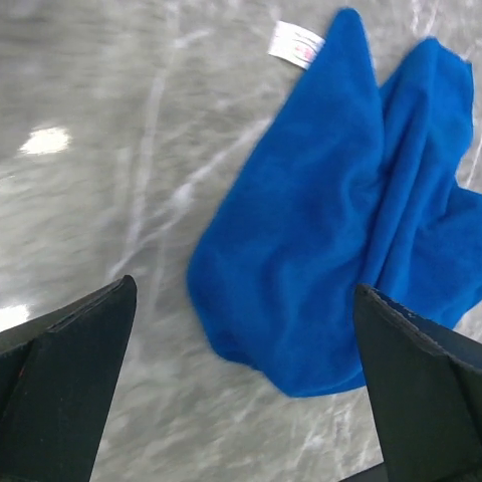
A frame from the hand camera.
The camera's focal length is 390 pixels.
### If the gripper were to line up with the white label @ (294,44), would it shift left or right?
Right

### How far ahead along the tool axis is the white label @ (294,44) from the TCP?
Approx. 20 cm

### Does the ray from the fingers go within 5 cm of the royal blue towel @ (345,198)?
No

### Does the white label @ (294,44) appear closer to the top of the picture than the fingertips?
Yes

